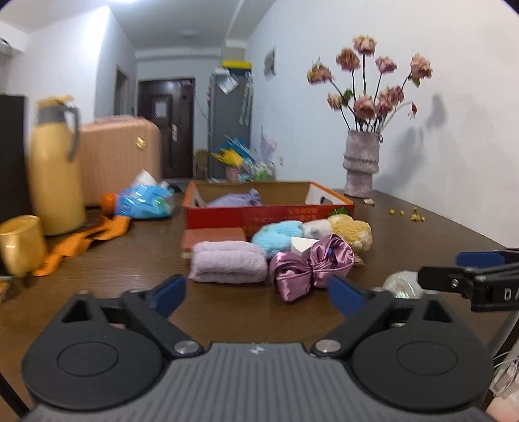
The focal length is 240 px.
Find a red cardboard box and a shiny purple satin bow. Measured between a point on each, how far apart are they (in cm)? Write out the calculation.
Red cardboard box: at (269, 217), depth ≈ 42.6 cm
Shiny purple satin bow: at (310, 268), depth ≈ 29.5 cm
Gap in the image plane ≈ 7.7 cm
Depth gap = 42.6 - 29.5 = 13.1 cm
Total distance = √(gap in the image plane² + depth gap²) = √(7.7² + 13.1²) = 15.2 cm
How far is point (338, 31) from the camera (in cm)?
104.8
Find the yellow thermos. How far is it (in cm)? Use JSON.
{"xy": [55, 169], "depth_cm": 37.0}
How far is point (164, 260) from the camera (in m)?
0.357
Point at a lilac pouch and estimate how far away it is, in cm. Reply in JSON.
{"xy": [238, 198], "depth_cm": 57.5}
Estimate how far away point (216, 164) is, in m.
3.163
